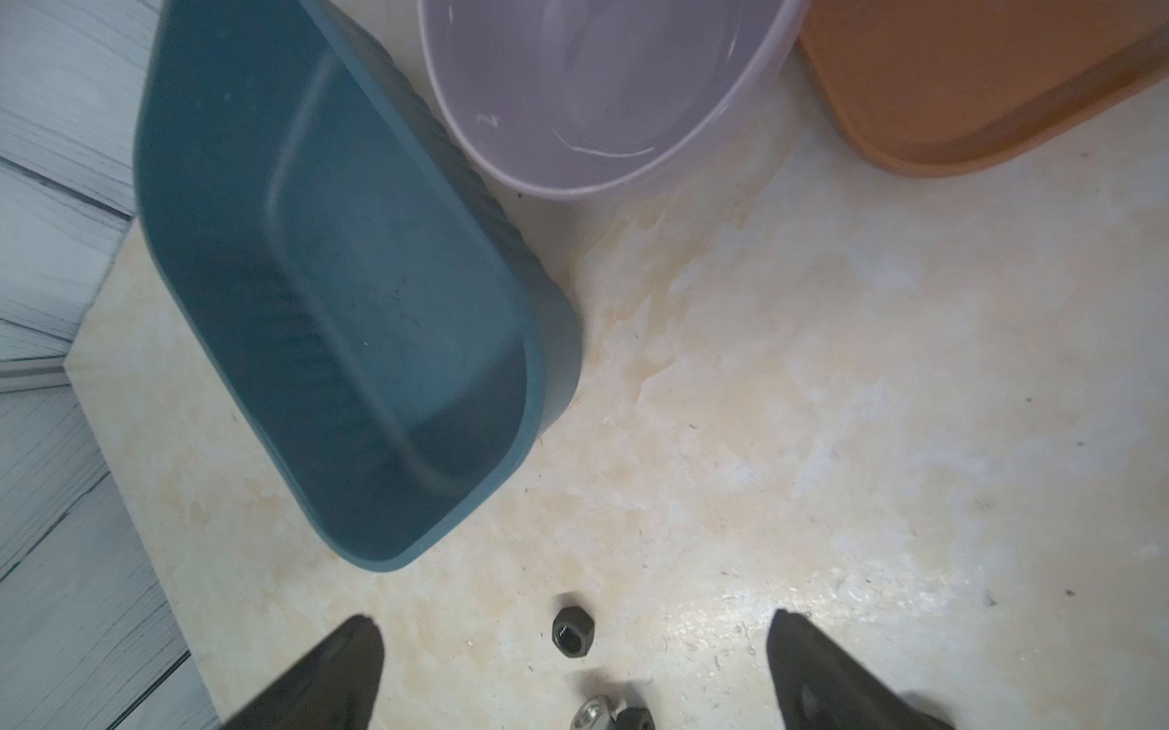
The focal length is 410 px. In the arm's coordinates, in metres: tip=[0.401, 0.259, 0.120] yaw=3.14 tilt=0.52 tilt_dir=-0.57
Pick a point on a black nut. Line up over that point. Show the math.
Black nut: at (574, 625)
Spot straight below the gripper: (679, 464)
Offset right in the picture: about -0.048 m
Offset up in the picture: about -0.088 m
Picture right, in the arm's axes = (cos(yaw), sin(yaw)) = (cos(3.14), sin(3.14)) = (-1.000, 0.002)
Picture up, in the arm's axes = (-sin(yaw), cos(yaw)) = (-0.002, -1.000)
Move = offset right * picture right + offset up * picture up = -0.048 * (-1.000, 0.002) + (-0.088) * (-0.002, -1.000) = (0.048, 0.088) m
New position = tip + move = (0.401, 0.259) + (0.048, 0.088) = (0.449, 0.347) m
Length of the move = sqrt(0.048^2 + 0.088^2) = 0.100 m
Lined up before moving (within 0.02 m)? 0.100 >= 0.02, so no
